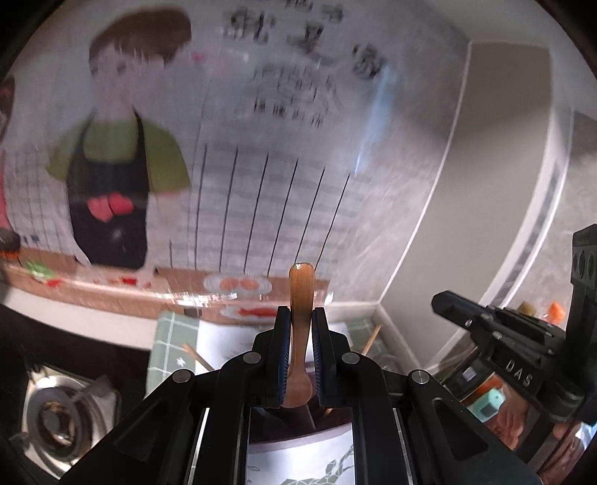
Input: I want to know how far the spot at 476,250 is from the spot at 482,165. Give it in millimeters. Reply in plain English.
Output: The spot at 476,250 and the spot at 482,165 are 142 mm apart.
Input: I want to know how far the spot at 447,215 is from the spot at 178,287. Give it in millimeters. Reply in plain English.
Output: The spot at 447,215 and the spot at 178,287 are 485 mm apart.
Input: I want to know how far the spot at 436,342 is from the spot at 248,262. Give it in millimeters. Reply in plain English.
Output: The spot at 436,342 and the spot at 248,262 are 356 mm apart.
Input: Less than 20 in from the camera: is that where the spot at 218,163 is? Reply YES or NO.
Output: YES
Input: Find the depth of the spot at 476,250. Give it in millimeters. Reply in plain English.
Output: The spot at 476,250 has a depth from the camera of 282 mm.
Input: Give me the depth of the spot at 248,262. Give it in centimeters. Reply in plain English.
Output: The spot at 248,262 sits 36.0 cm from the camera.
